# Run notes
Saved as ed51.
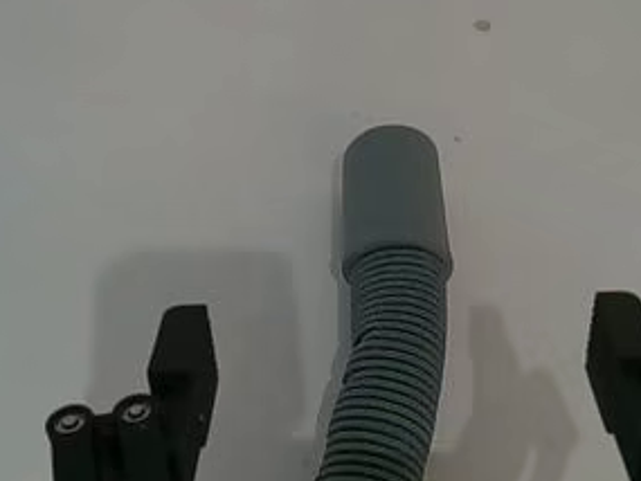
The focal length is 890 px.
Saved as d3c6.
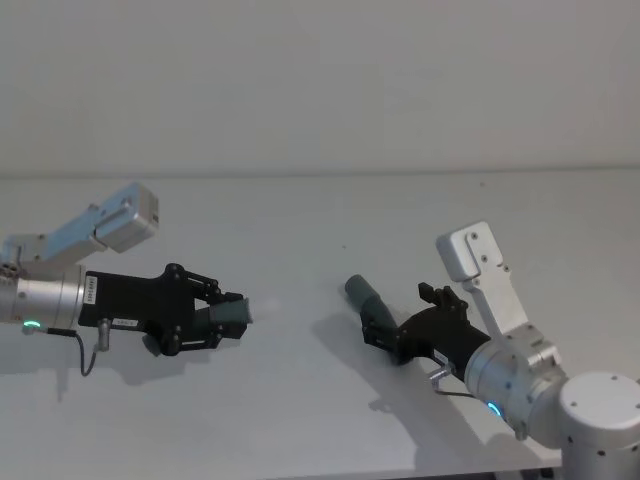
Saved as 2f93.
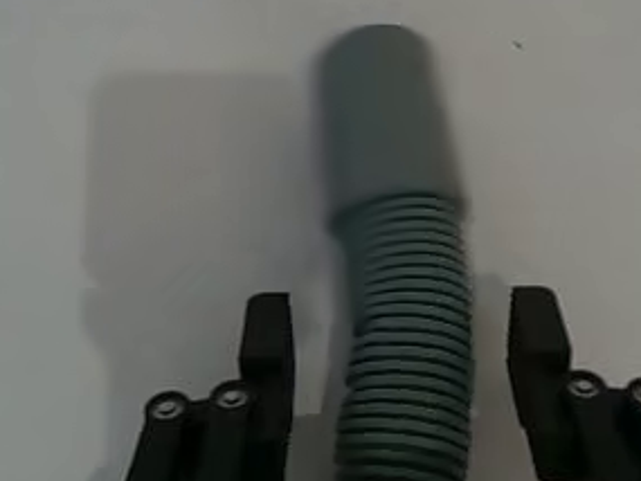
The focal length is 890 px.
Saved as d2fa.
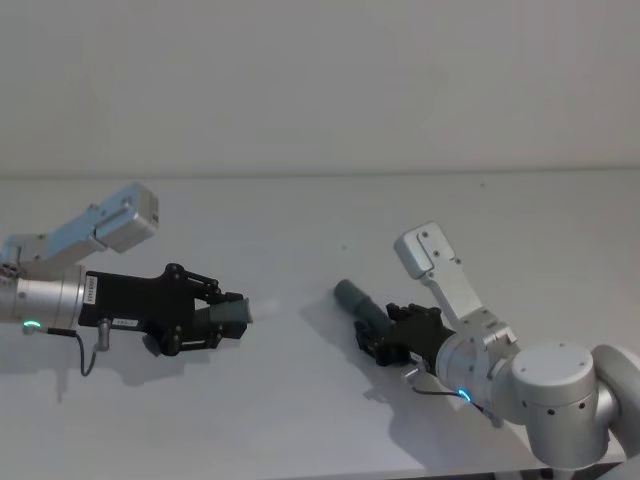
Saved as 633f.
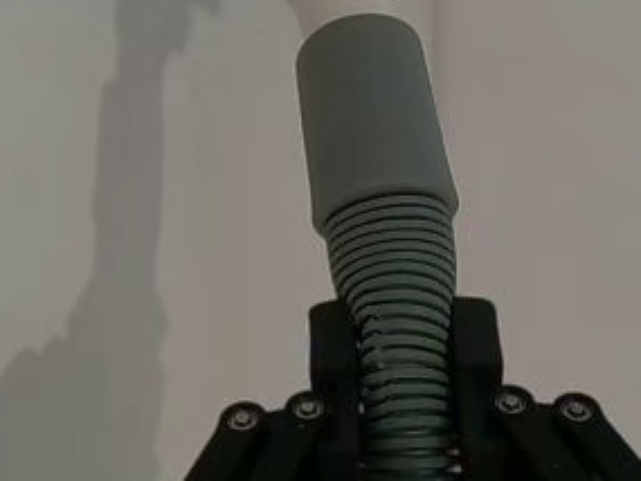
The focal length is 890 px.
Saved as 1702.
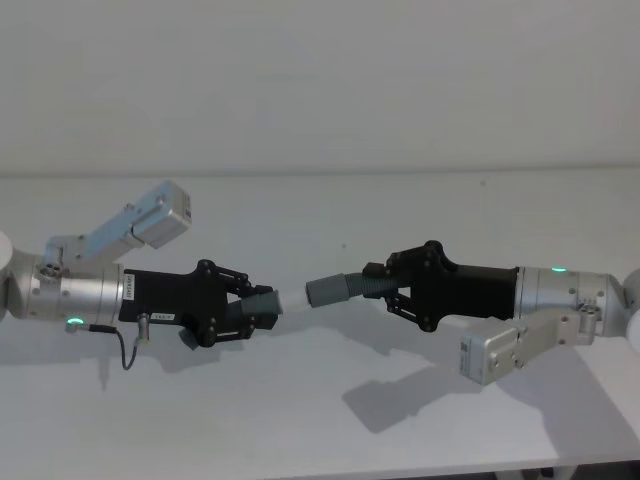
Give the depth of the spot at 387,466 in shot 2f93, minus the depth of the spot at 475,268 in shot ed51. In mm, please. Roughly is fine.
-93 mm
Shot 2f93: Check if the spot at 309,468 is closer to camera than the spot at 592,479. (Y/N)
N
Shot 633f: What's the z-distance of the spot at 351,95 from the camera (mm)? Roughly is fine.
180 mm
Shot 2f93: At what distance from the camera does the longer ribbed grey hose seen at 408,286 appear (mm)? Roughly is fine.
162 mm
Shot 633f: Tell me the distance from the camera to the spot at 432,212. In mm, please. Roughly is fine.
170 mm
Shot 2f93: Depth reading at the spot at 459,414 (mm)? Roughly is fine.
155 mm
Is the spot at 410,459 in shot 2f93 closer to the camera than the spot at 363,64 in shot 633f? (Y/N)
Y
